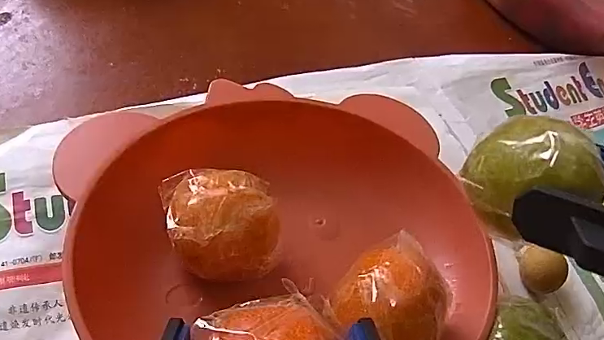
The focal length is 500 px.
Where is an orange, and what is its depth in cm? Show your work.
Location: (391, 285)
Opposite edges: (353, 263), (441, 329)
Span in pixels = sqrt((441 - 353)**2 + (329 - 263)**2) = 110 px
Actual span ~ 3.6 cm
Depth = focal length * actual span / span in pixels = 500 * 3.6 / 110 = 16.4 cm
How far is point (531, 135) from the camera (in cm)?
13.8
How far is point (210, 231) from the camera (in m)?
0.158
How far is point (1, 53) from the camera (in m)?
0.230
